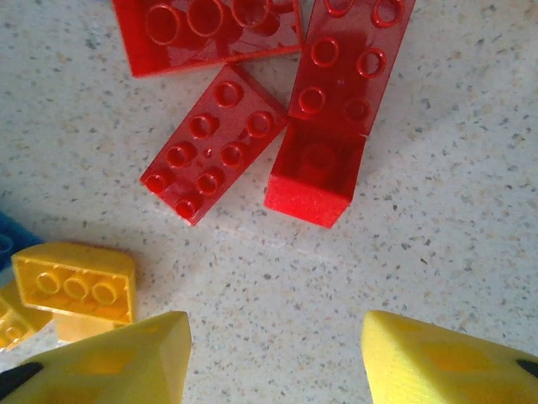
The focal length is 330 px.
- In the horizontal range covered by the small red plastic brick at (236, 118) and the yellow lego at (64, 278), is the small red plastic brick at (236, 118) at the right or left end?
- right
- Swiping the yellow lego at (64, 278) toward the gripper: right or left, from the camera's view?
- right
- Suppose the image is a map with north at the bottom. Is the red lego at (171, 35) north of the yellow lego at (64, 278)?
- no
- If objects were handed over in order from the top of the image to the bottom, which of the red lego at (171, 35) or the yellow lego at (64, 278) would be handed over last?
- the yellow lego
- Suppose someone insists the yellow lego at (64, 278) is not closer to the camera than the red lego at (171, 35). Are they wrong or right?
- right
